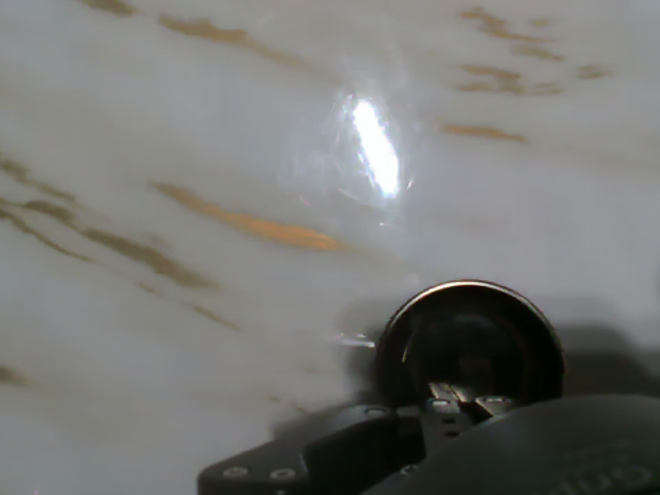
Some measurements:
1. Does the gap between the lens and the marble tabletop at (96, 164) exceed 17 in? Reply YES or NO.
NO
2. is the plate at (468, 330) closer than 3.5 in to the camera
Reply YES or NO.
NO
3. distance from camera to pixel (289, 299), in inches? Reply in plain English.
In camera coordinates, pixel (289, 299) has a depth of 9.1 in.
4. From the camera, how far is pixel (635, 304), in inches? Reply in plain English.
The estimated depth of pixel (635, 304) from the camera is 8.8 in.
5. Please tell me the depth of pixel (409, 29) as seen from the camera. Use inches. Reply in plain English.
The distance between the camera and pixel (409, 29) comes out to 8.9 in.
6. Any idea how far the marble tabletop at (96, 164) is from the plate at (468, 330), in inches? Reply in plain English.
A straight line from the marble tabletop at (96, 164) to the plate at (468, 330) would be 5.8 in long.
